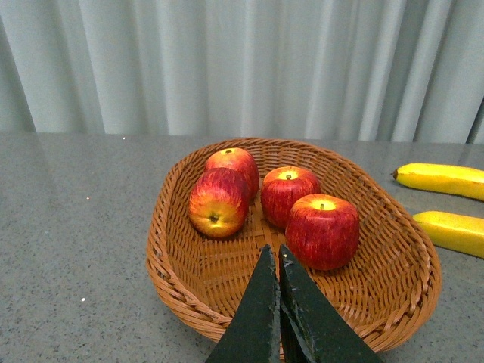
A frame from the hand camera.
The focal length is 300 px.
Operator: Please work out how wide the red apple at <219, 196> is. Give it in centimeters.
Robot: 6.2
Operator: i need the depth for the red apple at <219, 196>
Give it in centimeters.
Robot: 30.4
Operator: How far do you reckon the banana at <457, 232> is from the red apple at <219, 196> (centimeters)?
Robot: 26.7
